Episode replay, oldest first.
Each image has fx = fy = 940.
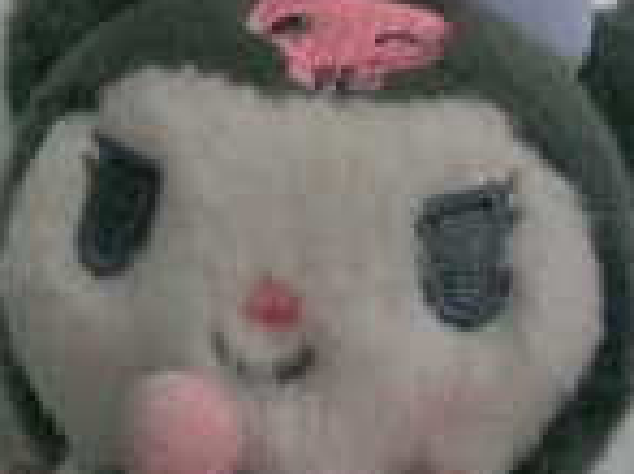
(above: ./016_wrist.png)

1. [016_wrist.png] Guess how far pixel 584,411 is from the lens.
8.3 centimeters
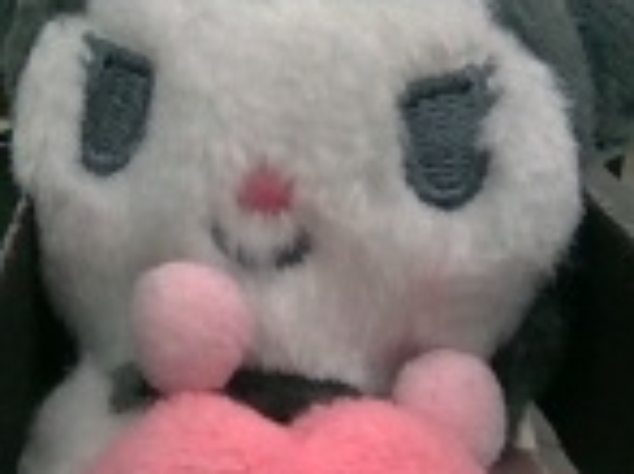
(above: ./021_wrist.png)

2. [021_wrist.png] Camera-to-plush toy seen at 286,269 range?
6.4 centimeters
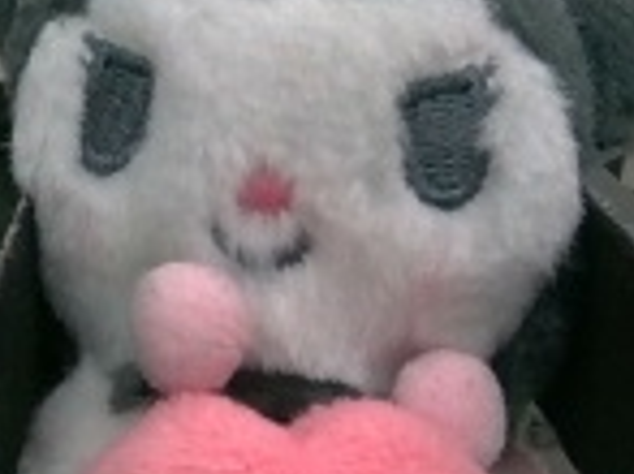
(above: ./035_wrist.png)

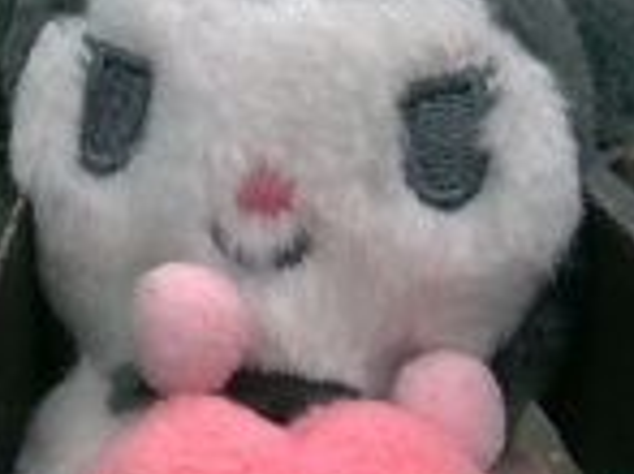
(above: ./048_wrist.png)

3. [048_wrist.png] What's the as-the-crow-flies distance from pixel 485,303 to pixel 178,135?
2.4 centimeters
